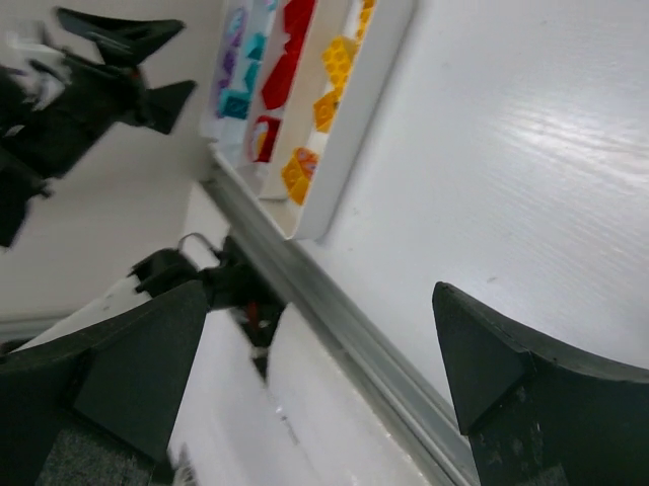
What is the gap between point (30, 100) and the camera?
0.37m

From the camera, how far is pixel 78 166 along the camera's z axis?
66.0cm

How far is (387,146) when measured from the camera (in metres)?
0.38

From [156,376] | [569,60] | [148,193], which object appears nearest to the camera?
[156,376]

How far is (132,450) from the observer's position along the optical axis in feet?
0.32

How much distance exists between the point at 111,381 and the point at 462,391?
0.09 metres

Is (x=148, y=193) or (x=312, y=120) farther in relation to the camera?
(x=148, y=193)

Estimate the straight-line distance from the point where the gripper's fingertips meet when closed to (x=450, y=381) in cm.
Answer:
5.5

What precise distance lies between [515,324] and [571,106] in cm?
21.2

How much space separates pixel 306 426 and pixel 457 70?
41.6 cm

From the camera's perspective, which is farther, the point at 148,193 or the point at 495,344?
the point at 148,193

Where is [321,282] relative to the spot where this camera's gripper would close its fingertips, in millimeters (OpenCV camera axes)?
(-7, 31, 315)

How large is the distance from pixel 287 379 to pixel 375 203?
0.868 feet

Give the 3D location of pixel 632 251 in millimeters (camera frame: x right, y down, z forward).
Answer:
(170, 7, 224)

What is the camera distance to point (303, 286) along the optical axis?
0.49 metres

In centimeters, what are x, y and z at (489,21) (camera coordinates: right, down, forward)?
(11.7, -16.4, 29.6)

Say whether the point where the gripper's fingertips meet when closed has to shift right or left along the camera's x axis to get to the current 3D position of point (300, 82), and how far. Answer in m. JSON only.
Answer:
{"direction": "left", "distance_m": 0.030}

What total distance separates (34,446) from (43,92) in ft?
1.57

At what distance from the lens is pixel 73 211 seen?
691 millimetres

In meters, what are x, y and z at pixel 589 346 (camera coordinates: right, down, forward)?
(0.157, 0.065, 0.241)

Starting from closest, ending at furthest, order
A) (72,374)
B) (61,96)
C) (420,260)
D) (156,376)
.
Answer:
(72,374) → (156,376) → (420,260) → (61,96)

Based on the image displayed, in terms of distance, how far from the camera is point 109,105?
41.5 centimetres

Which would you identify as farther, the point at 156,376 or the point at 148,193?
the point at 148,193

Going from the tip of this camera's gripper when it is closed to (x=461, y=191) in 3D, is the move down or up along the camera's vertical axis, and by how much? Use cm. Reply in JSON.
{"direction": "up", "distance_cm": 5.7}

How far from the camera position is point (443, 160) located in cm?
32.7

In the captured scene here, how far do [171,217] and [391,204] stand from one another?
0.56 metres

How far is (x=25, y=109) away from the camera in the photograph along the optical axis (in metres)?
0.36
